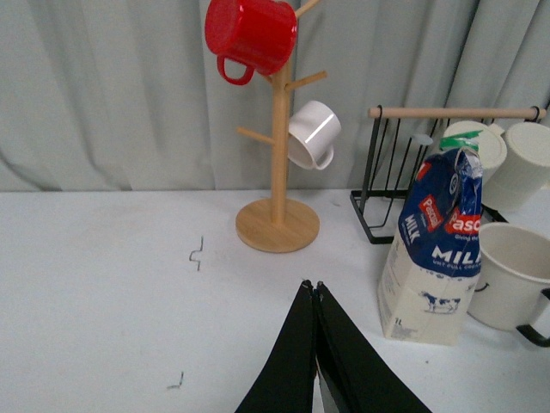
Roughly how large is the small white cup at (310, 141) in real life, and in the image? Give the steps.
Actual size ≈ 8.8 cm
Opposite edges: (303, 167), (321, 103)
Apparent size = sqrt((321 - 303)^2 + (167 - 103)^2) = 66 px
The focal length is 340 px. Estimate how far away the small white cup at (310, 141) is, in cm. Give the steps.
Distance = focal length * actual size / apparent size = 340 * 8.8 / 66 = 45.3 cm
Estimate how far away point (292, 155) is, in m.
0.49
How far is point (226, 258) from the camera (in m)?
0.46
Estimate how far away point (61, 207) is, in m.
0.55
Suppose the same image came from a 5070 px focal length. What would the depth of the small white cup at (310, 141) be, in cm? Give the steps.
Distance = focal length * actual size / apparent size = 5070 * 8.8 / 66 = 676.0 cm
